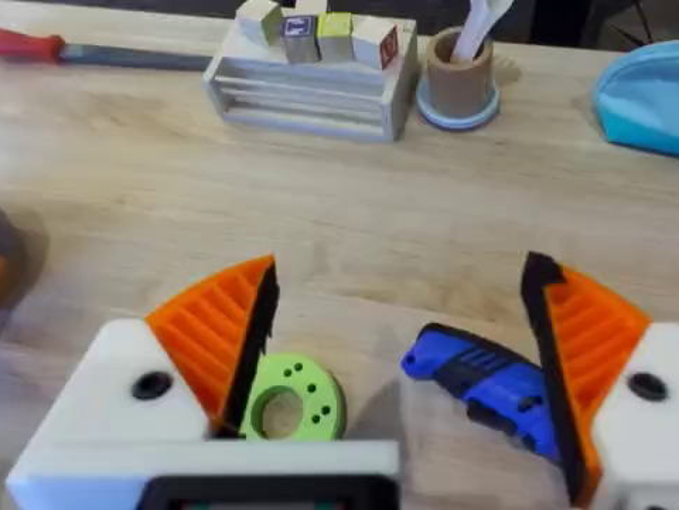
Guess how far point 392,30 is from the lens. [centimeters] The depth is 44.7 centimeters.
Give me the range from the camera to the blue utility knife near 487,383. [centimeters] Looks like 33.8 centimeters.
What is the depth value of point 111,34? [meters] Close to 0.633 meters.
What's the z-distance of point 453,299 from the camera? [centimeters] It's roughly 40.7 centimeters from the lens.
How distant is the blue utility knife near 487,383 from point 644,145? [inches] About 10.6 inches, straight-line.
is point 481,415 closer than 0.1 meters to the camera No
